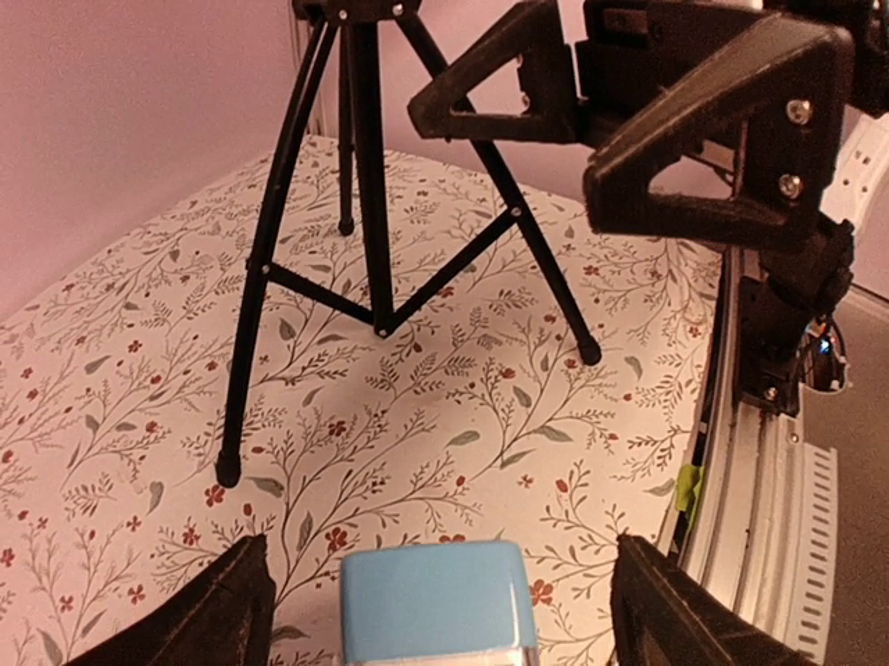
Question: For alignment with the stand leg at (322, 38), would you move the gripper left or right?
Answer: left

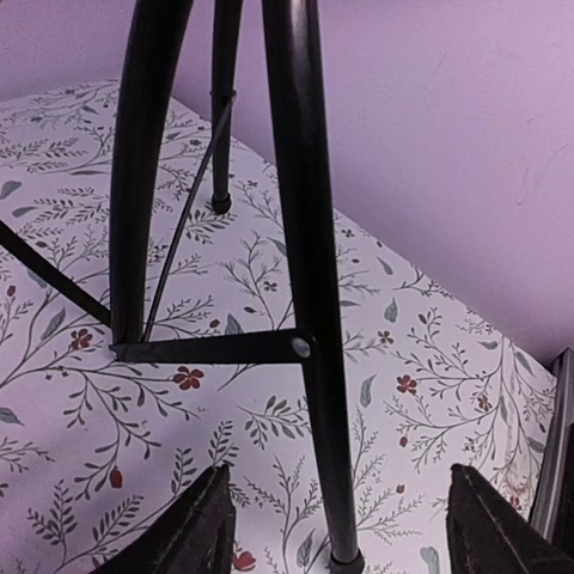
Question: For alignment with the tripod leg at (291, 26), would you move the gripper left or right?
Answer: left

